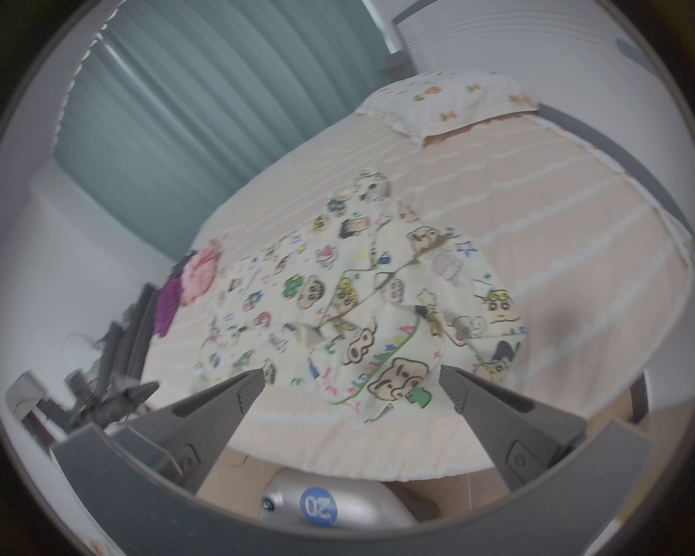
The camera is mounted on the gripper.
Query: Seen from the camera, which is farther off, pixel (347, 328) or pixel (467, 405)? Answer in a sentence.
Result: Comparing how far pixel (347, 328) and pixel (467, 405) are from the camera, the farther is pixel (347, 328).
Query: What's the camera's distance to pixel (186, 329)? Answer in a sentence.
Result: The depth of pixel (186, 329) is 50.6 cm.
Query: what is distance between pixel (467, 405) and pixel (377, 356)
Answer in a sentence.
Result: The distance from pixel (467, 405) to pixel (377, 356) is 9.1 cm.
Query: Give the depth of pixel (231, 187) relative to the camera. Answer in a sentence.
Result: The range from the camera to pixel (231, 187) is 144.1 cm.
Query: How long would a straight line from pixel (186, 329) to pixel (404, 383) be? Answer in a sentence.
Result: As the crow flies, pixel (186, 329) to pixel (404, 383) is 70.5 cm.
